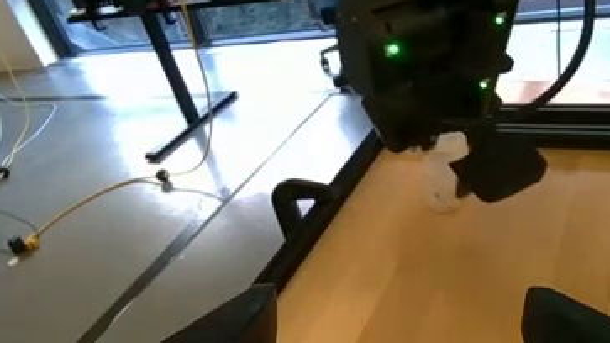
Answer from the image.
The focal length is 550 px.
(1) Find the depth of the point at (x=387, y=135). In cm, please. Round it. Answer in JSON.
Solution: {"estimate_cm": 42}
(2) How far off is the point at (x=407, y=182) from the point at (x=387, y=135), in cm? Round it. Answer in JSON.
Solution: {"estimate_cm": 23}
(3) What's the z-distance of the point at (x=150, y=157) from the camera, in cm? Round it. Answer in JSON.
Solution: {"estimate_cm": 302}
(4) Please compare the point at (x=473, y=133) and the point at (x=177, y=197) and say which is nearer to the camera. Answer in JSON.
Solution: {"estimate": "point at (x=473, y=133)"}
(5) How far is the point at (x=513, y=168) from where the picture was taken, in cm? Round it. Answer in JSON.
Solution: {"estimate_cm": 42}
(6) Where along the depth axis is the point at (x=51, y=192), counting from the camera, in cm? Round it. Answer in JSON.
Solution: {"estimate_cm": 300}
(7) What's the spatial distance between the point at (x=51, y=192) and the point at (x=513, y=168), in cm? Round it. Answer in JSON.
Solution: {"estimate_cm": 298}
